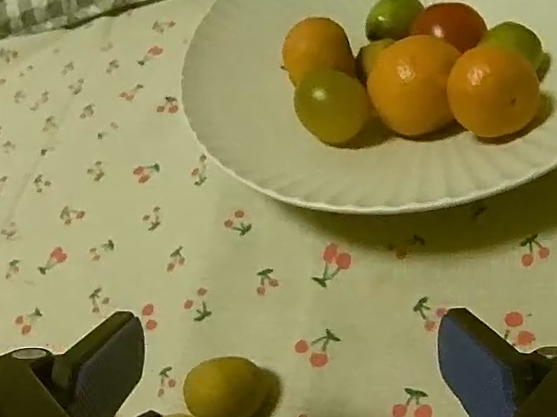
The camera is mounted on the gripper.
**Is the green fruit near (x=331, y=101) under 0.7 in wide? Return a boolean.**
false

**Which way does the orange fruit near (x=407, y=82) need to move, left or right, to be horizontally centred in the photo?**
left

